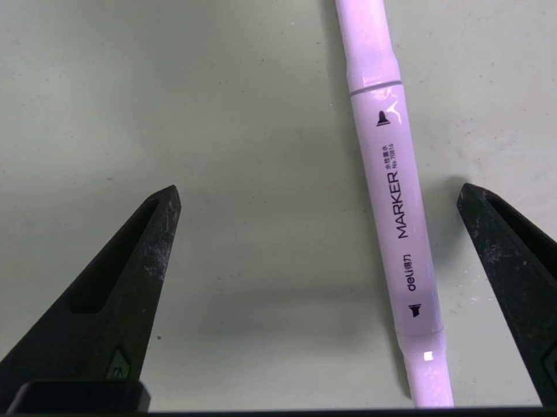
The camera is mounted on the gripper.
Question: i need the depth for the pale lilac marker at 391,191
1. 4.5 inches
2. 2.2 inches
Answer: 1. 4.5 inches

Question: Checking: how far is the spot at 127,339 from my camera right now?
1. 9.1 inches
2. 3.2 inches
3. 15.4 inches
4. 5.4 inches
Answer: 2. 3.2 inches

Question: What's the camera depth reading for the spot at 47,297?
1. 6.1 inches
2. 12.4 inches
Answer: 1. 6.1 inches

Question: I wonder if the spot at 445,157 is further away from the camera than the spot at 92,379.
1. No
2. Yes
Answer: 2. Yes

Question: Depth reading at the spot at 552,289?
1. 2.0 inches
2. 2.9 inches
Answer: 2. 2.9 inches

